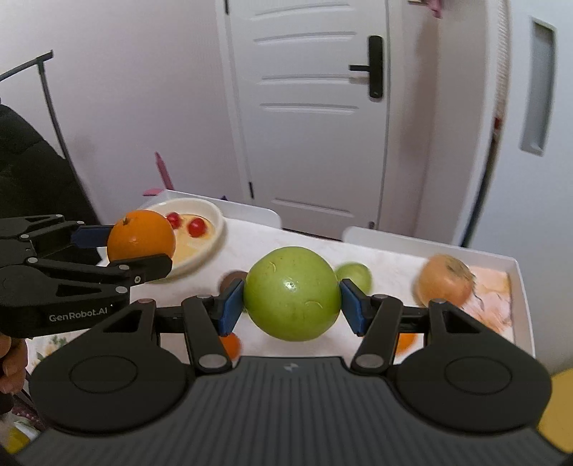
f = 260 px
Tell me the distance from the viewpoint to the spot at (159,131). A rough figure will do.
960 millimetres
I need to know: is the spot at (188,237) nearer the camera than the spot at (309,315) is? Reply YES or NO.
NO
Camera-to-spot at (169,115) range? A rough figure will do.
984 millimetres
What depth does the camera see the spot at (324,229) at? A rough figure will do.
1538 millimetres
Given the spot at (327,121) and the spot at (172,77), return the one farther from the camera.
the spot at (327,121)
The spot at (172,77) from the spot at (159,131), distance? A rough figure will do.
241 millimetres
